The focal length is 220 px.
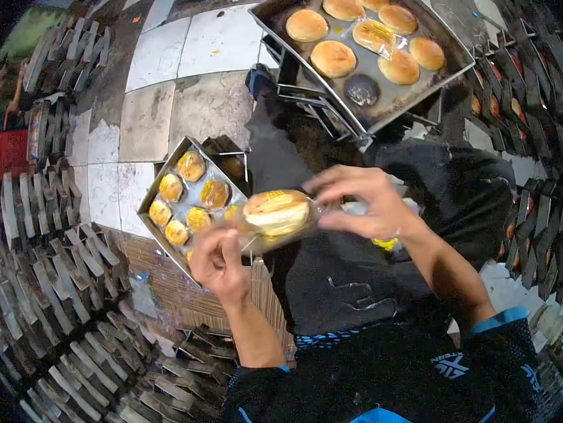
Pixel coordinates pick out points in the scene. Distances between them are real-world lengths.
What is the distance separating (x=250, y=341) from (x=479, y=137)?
3.748ft

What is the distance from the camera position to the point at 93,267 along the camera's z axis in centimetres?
89.4

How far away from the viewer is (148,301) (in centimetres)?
116.6

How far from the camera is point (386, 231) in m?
0.24

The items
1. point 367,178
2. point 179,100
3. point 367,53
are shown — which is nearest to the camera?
point 367,178

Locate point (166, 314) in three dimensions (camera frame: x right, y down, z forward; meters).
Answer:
(-0.755, 0.664, 1.152)

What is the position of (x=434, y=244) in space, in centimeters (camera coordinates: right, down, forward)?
(20.3, 4.2, 23.4)

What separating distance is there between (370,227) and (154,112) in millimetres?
1092

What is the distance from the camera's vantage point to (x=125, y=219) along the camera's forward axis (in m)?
1.04

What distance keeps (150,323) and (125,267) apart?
50.1cm

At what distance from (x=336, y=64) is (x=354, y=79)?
0.06 metres

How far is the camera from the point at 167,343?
1.31 metres

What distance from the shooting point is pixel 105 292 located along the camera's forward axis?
3.164 ft

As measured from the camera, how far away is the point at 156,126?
87.3 cm

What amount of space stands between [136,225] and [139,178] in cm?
27.4

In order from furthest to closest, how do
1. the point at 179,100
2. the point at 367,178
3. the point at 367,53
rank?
the point at 179,100 > the point at 367,53 > the point at 367,178

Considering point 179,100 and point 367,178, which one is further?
point 179,100

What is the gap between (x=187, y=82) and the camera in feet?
2.61

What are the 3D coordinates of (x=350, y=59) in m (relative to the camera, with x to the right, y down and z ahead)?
(0.147, -0.333, 0.372)

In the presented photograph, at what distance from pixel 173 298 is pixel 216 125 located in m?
0.99

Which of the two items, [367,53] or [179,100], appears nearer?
[367,53]

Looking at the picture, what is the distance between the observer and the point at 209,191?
692 mm
